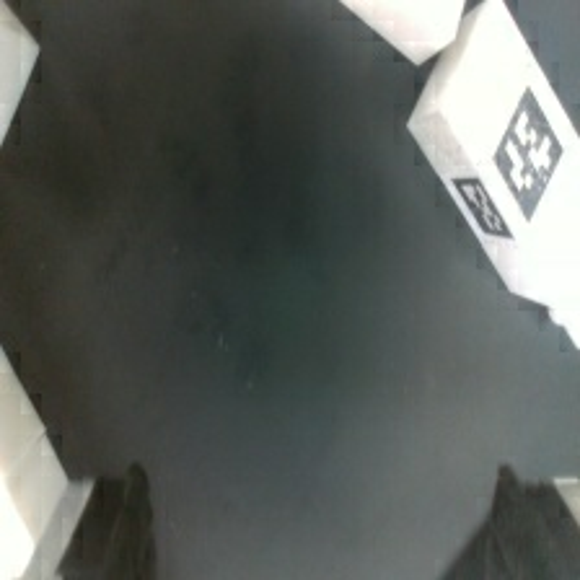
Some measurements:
Work out how far the point at <503, 29> is from the camera's viewpoint. I need it in mm.
Answer:
142 millimeters.
Guess how far the point @ <508, 143> is from the lens. I need it in mm.
Answer:
145 millimeters.
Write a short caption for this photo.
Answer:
White blocks, one with black-and-white square markers, around the edges of a dark surface.
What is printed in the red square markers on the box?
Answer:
The markers are black and white, not red.
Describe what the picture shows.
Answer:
A close view of a dark grey surface with white box-like objects at its edges, one bearing printed square markers, and dark gripper fingers at the bottom corners.
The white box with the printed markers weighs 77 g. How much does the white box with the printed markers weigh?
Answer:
It weighs 77 g.
